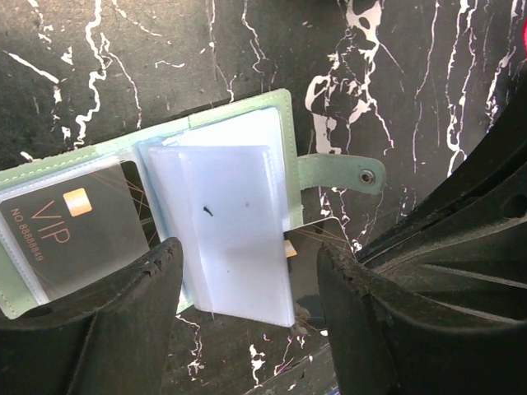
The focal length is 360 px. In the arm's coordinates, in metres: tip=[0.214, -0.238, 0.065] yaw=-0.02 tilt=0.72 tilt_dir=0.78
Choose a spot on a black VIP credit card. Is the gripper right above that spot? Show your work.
Black VIP credit card: at (79, 221)
Where the gripper would land: (238, 235)
Gap right in the image ≈ -0.059 m
Gap up in the image ≈ 0.008 m
Image right, in the arm's axes = (cos(yaw), sin(yaw)) = (cos(-0.02), sin(-0.02)) = (1.000, -0.020)
Image up, in the arm's axes = (-sin(yaw), cos(yaw)) = (0.020, 1.000)
Move = gap right * image right + gap up * image up = -0.059 * (1.000, -0.020) + 0.008 * (0.020, 1.000) = (-0.059, 0.009) m
Goal = tip + move = (0.214, -0.238) + (-0.059, 0.009) = (0.155, -0.229) m
Length of the move = sqrt((-0.059)^2 + 0.009^2) = 0.060 m
Lined up (within 0.02 m)? 0.060 >= 0.02, so no
